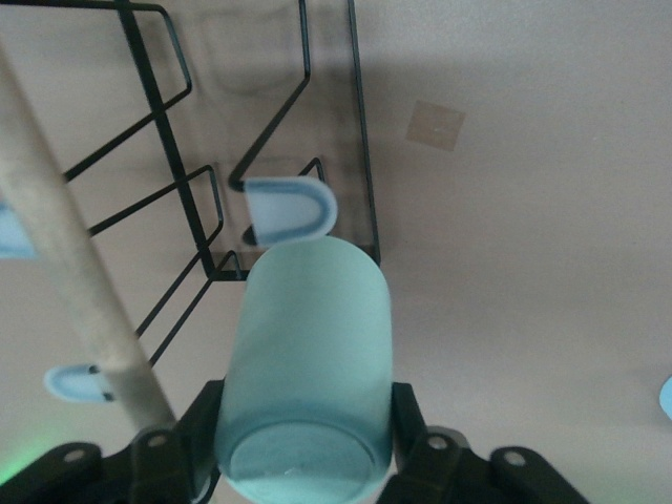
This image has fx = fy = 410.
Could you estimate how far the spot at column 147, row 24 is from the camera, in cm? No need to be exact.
23 cm.
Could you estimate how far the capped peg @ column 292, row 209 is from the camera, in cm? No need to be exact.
12 cm.
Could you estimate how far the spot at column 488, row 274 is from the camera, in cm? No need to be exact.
29 cm.
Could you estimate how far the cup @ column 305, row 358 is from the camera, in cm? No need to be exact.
13 cm.
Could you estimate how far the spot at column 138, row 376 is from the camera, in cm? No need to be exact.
13 cm.
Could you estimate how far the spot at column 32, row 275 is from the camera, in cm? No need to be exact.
35 cm.
